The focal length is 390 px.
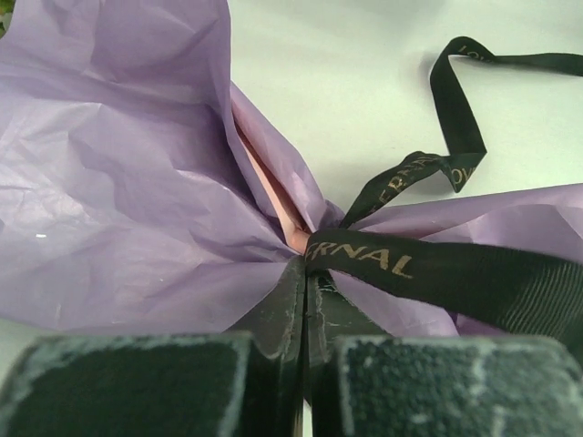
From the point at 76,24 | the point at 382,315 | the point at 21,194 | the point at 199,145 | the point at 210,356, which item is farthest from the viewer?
the point at 76,24

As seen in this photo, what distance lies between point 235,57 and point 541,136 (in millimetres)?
241

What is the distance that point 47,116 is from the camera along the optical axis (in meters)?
0.190

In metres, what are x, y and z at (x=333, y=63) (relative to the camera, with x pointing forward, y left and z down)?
(0.312, -0.034, -0.124)

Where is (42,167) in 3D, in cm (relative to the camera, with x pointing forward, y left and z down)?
(18.9, 11.7, -2.4)

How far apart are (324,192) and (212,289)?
0.104m

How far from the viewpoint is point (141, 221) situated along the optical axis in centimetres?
20.1

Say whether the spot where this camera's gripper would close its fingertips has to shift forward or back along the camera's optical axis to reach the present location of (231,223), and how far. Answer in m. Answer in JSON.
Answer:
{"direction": "forward", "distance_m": 0.050}

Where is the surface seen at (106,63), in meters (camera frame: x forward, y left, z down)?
(0.242, 0.112, -0.094)

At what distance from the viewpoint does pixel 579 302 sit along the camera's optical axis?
0.096 m

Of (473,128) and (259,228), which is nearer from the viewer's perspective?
(259,228)

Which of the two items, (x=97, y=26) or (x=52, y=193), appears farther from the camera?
(x=97, y=26)

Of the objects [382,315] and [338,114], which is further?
[338,114]

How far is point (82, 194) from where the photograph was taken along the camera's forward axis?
194mm

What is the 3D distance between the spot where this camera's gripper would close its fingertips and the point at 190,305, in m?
0.070

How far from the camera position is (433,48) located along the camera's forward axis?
0.317 metres

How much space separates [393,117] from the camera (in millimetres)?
285

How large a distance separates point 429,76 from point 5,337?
0.331 m

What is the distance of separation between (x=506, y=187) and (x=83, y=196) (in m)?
0.253

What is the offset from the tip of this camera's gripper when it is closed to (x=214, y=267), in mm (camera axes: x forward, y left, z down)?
(50, 45, 6)

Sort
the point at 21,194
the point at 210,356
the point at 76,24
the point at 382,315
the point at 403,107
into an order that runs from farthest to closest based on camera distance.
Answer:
the point at 403,107 → the point at 76,24 → the point at 21,194 → the point at 382,315 → the point at 210,356

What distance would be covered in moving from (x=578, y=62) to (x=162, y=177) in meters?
0.336

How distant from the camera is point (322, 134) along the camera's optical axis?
11.02 inches

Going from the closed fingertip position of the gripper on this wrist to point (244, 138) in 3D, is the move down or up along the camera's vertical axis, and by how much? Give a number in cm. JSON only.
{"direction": "up", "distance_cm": 6.1}

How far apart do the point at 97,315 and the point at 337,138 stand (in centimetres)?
18.5

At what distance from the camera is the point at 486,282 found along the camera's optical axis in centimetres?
10.3

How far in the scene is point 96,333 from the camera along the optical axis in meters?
0.183
